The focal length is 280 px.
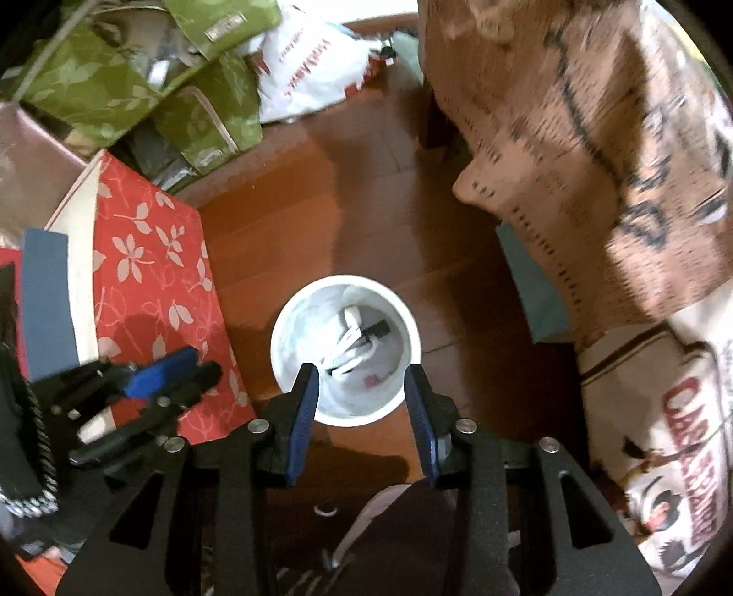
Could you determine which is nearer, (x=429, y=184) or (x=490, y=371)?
(x=490, y=371)

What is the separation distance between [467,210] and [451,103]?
0.943 feet

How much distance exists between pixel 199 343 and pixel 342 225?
1.166 feet

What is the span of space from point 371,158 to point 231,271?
1.293 feet

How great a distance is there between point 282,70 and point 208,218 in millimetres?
405

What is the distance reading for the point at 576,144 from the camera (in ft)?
0.39

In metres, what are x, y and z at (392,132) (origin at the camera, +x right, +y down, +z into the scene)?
(0.080, -0.398, 0.568)

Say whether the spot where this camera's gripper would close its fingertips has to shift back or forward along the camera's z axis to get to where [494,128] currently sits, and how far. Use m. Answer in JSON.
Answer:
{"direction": "forward", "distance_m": 0.078}

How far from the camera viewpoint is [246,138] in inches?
22.50

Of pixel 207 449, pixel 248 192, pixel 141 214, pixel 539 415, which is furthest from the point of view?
pixel 248 192

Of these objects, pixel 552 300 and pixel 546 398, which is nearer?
pixel 552 300

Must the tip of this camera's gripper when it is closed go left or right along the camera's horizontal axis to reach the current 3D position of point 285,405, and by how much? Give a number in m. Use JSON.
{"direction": "left", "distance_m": 0.026}

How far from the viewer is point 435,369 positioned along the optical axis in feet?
1.63

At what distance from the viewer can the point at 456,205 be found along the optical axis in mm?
528

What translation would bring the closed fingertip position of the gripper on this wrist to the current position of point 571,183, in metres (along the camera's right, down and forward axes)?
(0.147, -0.120, 0.011)

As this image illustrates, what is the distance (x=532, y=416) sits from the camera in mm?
457

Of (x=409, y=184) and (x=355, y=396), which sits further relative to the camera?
(x=409, y=184)

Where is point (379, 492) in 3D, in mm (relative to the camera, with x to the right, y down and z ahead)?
(43, 373, 467)

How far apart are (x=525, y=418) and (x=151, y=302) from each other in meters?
0.70

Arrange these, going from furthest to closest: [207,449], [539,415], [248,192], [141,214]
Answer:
[248,192] → [539,415] → [141,214] → [207,449]

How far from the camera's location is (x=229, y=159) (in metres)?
0.60

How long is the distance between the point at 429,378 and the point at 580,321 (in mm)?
333

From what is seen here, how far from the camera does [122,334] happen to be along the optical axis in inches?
10.65

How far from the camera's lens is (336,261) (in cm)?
54.5

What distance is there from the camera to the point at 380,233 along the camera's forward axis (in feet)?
1.77

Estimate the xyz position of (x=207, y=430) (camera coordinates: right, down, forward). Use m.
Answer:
(-0.236, 0.198, 0.365)

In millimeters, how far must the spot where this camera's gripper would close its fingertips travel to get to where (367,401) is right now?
285
